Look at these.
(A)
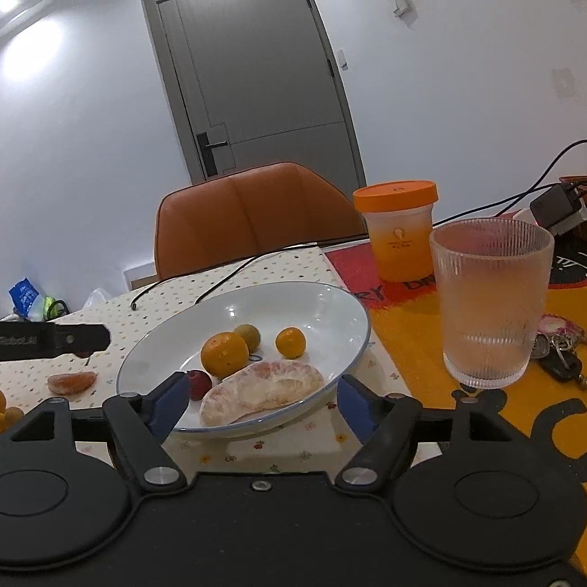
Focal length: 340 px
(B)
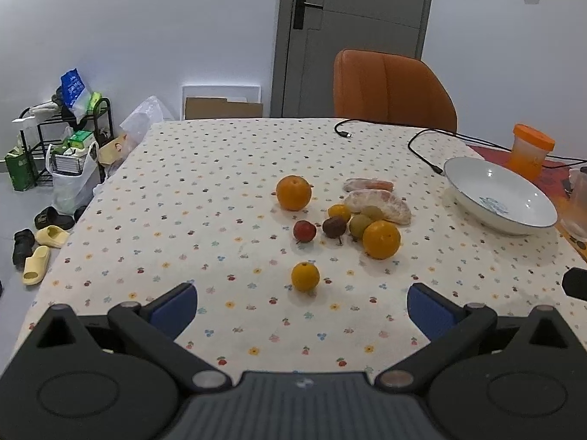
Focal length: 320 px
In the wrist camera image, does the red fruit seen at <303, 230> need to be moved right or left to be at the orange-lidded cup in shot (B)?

right

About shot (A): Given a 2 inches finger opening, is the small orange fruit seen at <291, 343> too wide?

nope

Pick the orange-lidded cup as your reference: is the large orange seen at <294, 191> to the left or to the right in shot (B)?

left

